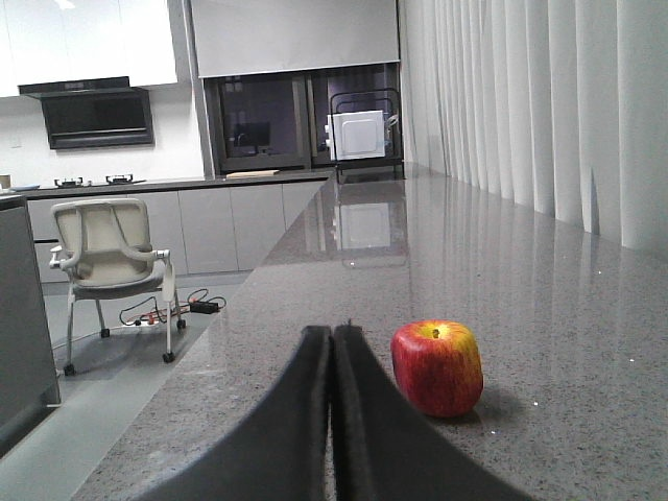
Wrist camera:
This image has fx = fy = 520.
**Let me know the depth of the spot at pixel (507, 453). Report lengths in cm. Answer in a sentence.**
The spot at pixel (507, 453) sits 34.9 centimeters from the camera.

